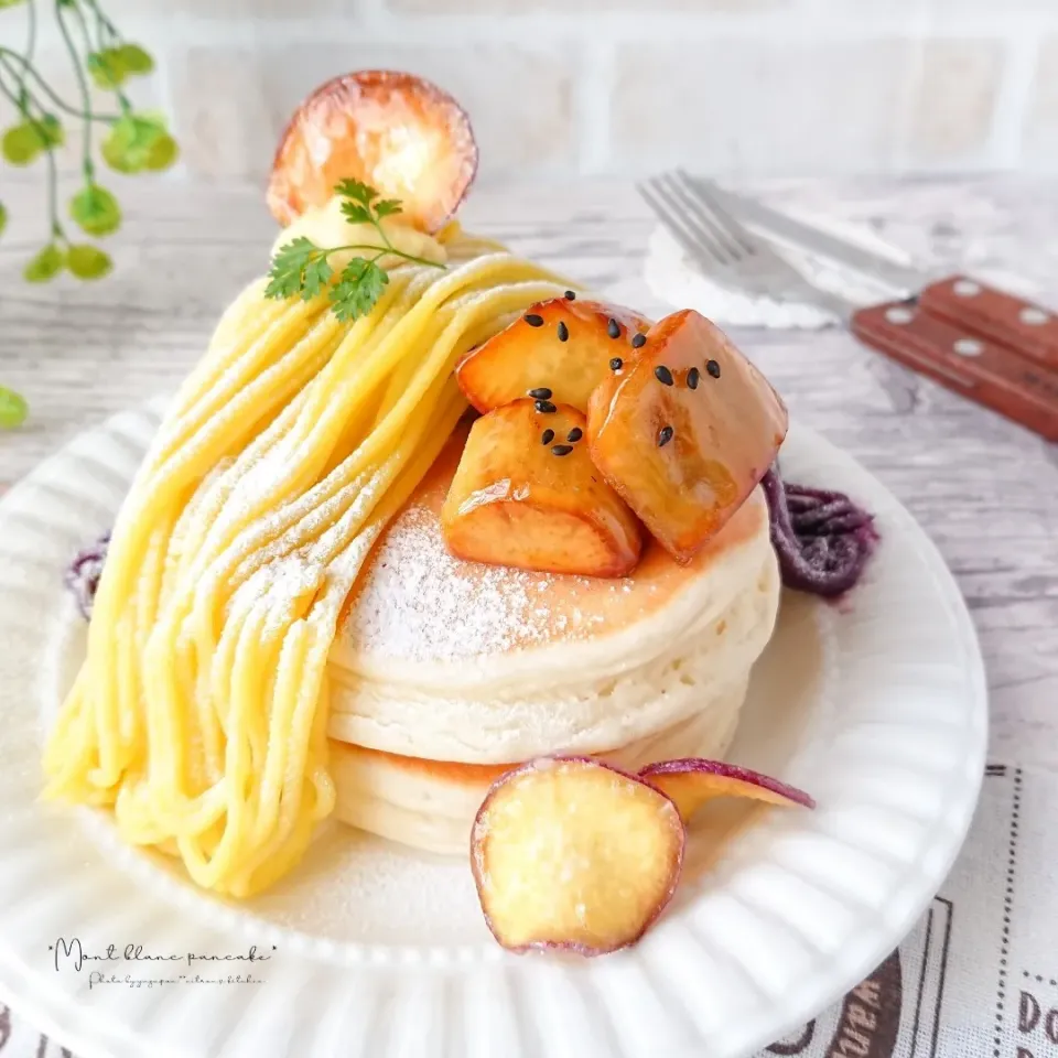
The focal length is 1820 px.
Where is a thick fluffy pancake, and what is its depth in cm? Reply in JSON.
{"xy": [541, 643], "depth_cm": 34.2}
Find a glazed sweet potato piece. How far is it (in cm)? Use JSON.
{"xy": [684, 431], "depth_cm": 34.1}
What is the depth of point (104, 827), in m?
0.354
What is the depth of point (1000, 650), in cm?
42.7
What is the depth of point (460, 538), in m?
0.351
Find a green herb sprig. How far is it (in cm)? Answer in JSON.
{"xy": [357, 274], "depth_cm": 36.8}
